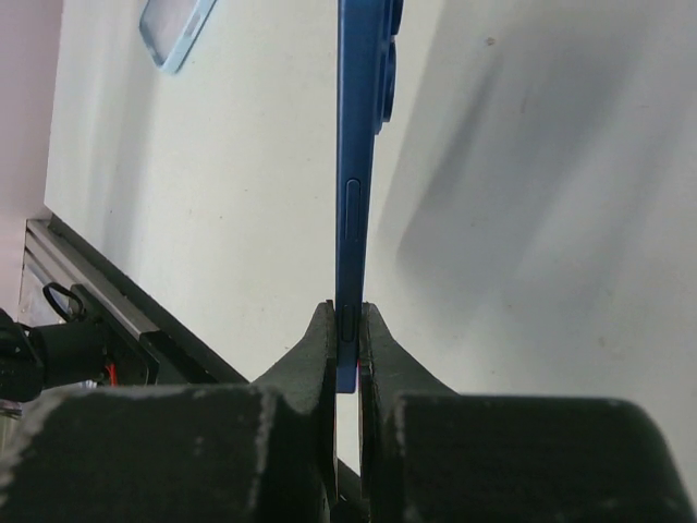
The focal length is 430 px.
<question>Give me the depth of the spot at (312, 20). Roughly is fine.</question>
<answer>27 cm.</answer>
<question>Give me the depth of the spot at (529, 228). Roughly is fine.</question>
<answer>19 cm.</answer>
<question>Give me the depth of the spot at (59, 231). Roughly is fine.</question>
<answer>58 cm.</answer>
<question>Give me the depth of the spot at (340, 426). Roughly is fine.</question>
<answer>8 cm.</answer>
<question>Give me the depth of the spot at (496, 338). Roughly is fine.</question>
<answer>20 cm.</answer>
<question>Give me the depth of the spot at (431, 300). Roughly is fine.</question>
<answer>22 cm.</answer>
